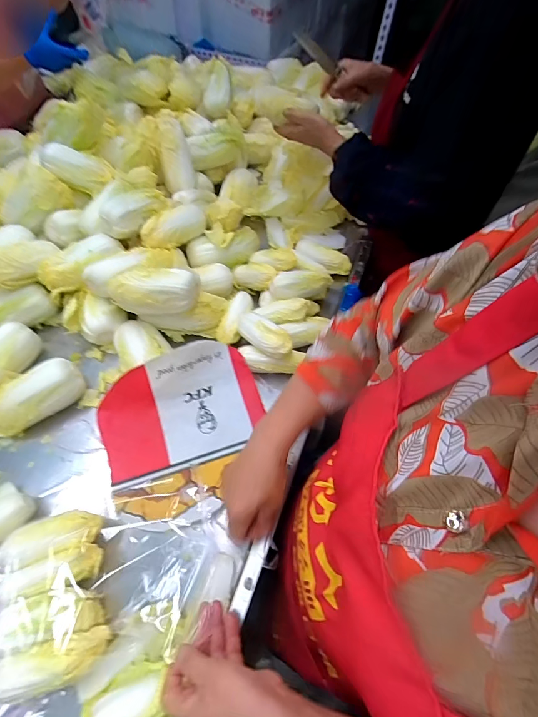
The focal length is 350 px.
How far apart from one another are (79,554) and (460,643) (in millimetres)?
430

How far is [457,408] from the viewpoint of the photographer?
0.715ft

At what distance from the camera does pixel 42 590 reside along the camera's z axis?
410 millimetres

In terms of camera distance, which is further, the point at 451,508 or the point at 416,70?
the point at 416,70

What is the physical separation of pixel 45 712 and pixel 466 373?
1.839 feet

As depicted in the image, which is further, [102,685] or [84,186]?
[84,186]

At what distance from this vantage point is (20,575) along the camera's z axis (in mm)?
421

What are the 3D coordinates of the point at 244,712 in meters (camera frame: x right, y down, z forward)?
(-0.021, 0.299, 0.296)

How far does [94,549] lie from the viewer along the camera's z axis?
1.466 ft

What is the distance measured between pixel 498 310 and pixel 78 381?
581 mm

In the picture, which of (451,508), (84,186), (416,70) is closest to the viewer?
(451,508)

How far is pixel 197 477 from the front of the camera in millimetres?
528

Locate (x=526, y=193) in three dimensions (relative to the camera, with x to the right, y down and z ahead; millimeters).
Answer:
(816, -522, 1115)

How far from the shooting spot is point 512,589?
16.8 cm

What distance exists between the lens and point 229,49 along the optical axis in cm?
137.5

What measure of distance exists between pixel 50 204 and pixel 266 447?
63.6 cm

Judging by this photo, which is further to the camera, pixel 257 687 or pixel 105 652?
pixel 105 652

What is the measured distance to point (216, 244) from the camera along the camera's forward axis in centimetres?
69.8

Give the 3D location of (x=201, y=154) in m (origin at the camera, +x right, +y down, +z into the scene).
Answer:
(-0.154, -0.465, 0.800)

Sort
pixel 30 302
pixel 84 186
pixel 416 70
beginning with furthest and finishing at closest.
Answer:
pixel 84 186
pixel 30 302
pixel 416 70

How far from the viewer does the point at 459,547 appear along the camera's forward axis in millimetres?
193

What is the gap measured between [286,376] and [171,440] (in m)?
0.216

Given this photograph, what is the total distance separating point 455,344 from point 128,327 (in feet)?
1.679
